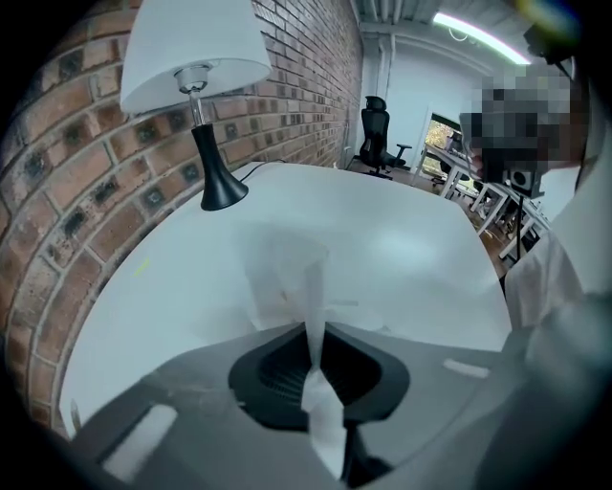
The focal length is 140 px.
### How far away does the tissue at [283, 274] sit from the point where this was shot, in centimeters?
The z-distance from the camera to the tissue at [283, 274] is 14.2 centimeters.

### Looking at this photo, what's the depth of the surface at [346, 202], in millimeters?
Along the camera's viewing axis, the surface at [346, 202] is 224 millimeters out.

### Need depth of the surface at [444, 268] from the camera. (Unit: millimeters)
The depth of the surface at [444, 268] is 139 millimeters.

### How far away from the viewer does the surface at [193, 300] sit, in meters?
The distance from the camera to the surface at [193, 300] is 0.119 meters.

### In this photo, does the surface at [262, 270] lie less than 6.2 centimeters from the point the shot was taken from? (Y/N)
N

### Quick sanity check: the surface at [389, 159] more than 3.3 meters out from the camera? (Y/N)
N

